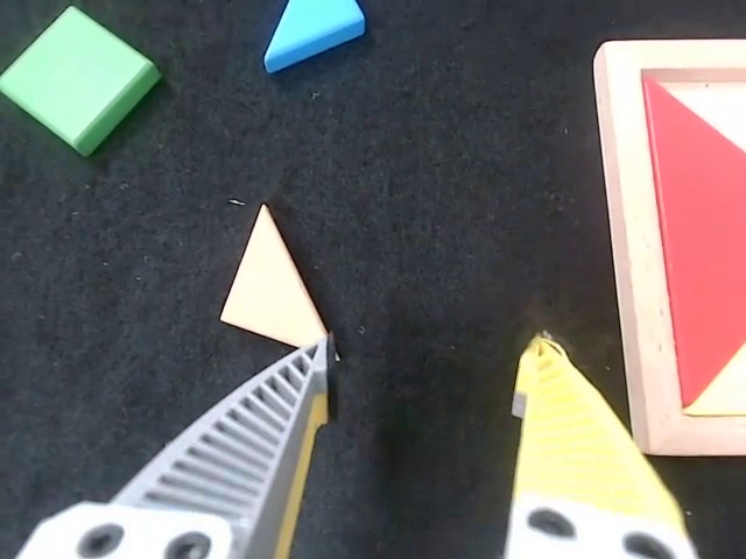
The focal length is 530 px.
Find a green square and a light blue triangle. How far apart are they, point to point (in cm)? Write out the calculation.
Green square: at (78, 80), depth ~ 15.9 cm
Light blue triangle: at (315, 26), depth ~ 16.5 cm
Offset in the image plane ~ 7.3 cm
Depth offset = 16.5 - 15.9 = 0.6 cm
Straight-line distance = sqrt(offset in the image plane**2 + depth offset**2) = sqrt(7.3**2 + 0.6**2) = 7.3 cm
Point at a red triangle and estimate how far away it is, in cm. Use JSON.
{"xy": [697, 163], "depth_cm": 15.1}
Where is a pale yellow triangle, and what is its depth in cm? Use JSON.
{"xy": [268, 303], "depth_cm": 14.5}
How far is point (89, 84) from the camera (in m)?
0.159
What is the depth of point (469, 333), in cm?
14.9
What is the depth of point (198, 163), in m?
0.162
